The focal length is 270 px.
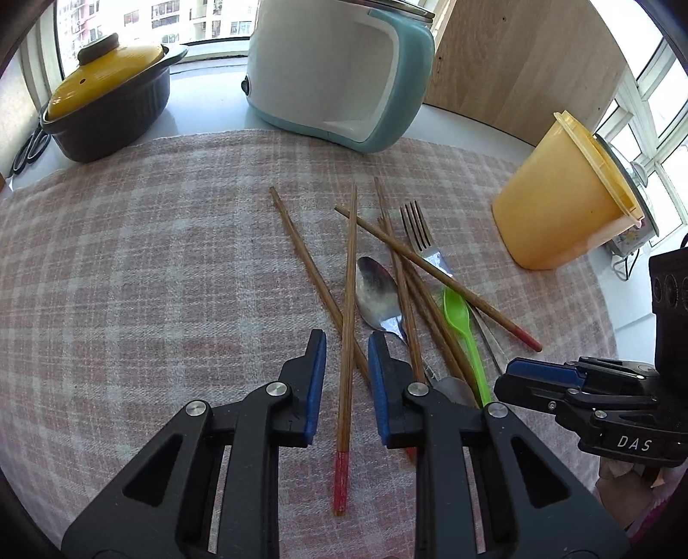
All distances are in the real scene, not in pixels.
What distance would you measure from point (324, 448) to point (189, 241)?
159 millimetres

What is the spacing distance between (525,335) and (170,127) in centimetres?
40.1

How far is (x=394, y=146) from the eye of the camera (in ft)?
0.845

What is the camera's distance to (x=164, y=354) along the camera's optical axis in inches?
4.99

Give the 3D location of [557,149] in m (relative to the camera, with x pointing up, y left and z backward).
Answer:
(0.103, -0.180, -0.153)

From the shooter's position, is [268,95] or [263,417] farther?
[268,95]

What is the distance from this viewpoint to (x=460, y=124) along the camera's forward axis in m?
0.347

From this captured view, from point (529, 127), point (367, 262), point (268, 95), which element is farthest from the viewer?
point (529, 127)

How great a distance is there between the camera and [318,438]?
0.430ft

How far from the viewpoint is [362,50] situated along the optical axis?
0.468 ft

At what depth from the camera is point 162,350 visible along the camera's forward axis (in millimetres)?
127

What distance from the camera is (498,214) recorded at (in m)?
0.244

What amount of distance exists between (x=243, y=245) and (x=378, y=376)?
127 mm

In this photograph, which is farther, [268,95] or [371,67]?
[268,95]

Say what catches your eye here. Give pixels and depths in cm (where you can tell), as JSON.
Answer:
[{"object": "orange-yellow tub", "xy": [559, 202], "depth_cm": 16.5}, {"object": "green plastic spoon", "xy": [458, 312], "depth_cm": 18.3}, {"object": "metal spoon", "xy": [376, 293], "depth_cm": 17.2}, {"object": "checked cloth", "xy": [151, 258], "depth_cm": 14.7}, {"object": "wooden board", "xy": [516, 65]}, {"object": "yellow lid", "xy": [108, 86]}]

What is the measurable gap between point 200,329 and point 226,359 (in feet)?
0.079

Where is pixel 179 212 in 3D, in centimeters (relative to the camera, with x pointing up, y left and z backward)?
(4.4, 12.3, -16.7)

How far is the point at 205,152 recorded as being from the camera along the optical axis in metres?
0.196
